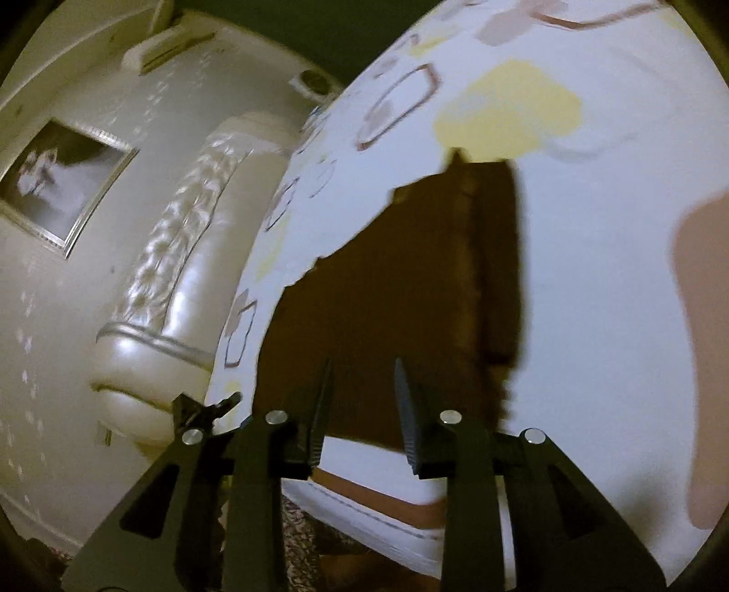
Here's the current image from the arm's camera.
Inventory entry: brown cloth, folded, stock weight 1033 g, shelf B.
Query: How far from the camera would you say the surface at (219, 148) is?
Result: That's 139.1 centimeters.
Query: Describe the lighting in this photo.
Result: Dim indoor lighting
Query: From the camera, how far is the cloth located at (409, 296)?
Result: 23.9 centimeters from the camera.
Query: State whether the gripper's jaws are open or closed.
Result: Open
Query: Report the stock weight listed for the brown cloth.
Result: The listed stock weight is 1033 g.
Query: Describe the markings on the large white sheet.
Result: Yellow and brown blobs and outlined shapes
Query: If you stretched a string from the cloth located at (409, 296) straight to the surface at (141, 412), how long would it be?
Result: It comes to 122.2 centimeters.
